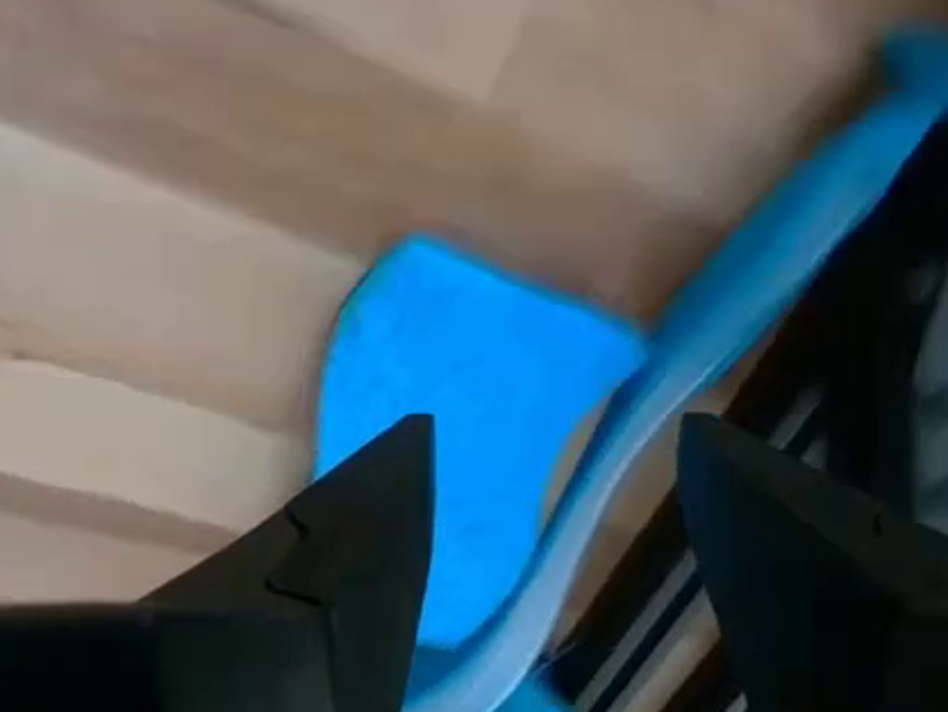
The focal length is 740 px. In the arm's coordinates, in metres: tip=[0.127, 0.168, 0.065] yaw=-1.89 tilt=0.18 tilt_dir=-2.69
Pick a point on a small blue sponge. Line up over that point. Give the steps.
Small blue sponge: pixel (467, 346)
Going straight down, the gripper lands at: (496, 218)
Error right in the image ≈ -0.009 m
Error up in the image ≈ -0.024 m
Image right, in the arm's axes = (cos(yaw), sin(yaw)) = (cos(-1.89), sin(-1.89)) = (-0.314, -0.949)
Image up, in the arm's axes = (-sin(yaw), cos(yaw)) = (0.949, -0.314)
Move = error right * image right + error up * image up = -0.009 * (-0.314, -0.949) + (-0.024) * (0.949, -0.314) = (-0.020, 0.016) m
Goal = tip + move = (0.127, 0.168) + (-0.020, 0.016) = (0.107, 0.184) m
Distance to move = sqrt((-0.020)^2 + 0.016^2) = 0.026 m
Lined up before the move (within 0.02 m)? 0.026 >= 0.02, so no
